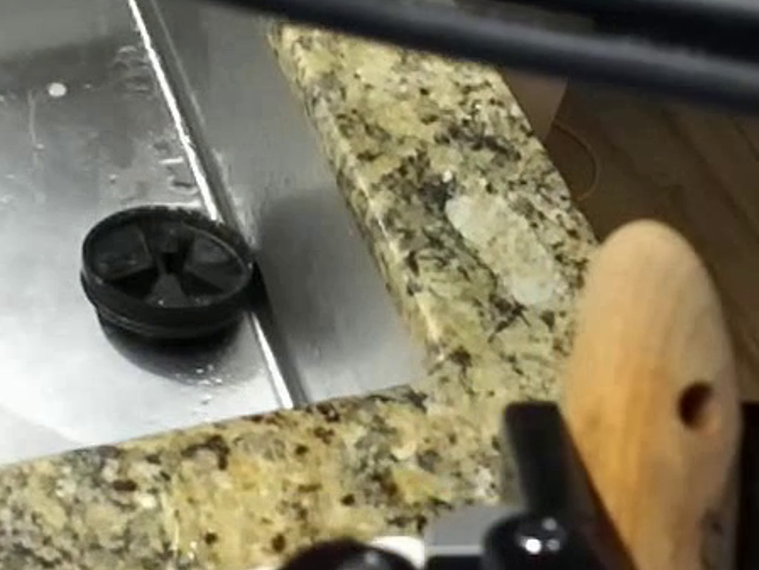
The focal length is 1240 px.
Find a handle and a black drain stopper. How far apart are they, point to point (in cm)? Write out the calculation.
Handle: pixel (653, 384), depth ~ 15.5 cm
Black drain stopper: pixel (164, 261), depth ~ 62.1 cm
Gap in the image plane ~ 17.2 cm
Depth gap = 62.1 - 15.5 = 46.6 cm
Total distance = sqrt(gap in the image plane**2 + depth gap**2) = sqrt(17.2**2 + 46.6**2) = 49.7 cm
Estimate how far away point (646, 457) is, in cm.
15.5
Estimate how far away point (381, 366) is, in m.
0.508
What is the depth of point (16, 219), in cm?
65.1
